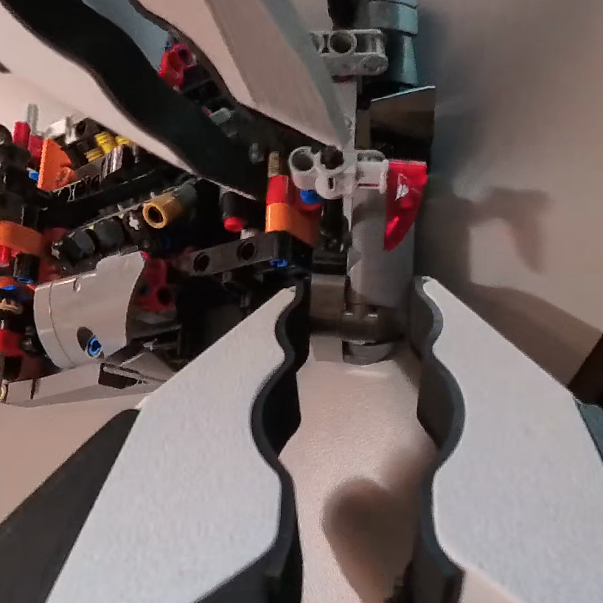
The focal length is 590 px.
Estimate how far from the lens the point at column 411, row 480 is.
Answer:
about 14.3 centimetres
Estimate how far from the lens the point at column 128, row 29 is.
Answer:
about 15.5 centimetres
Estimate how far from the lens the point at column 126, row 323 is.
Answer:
about 15.7 centimetres
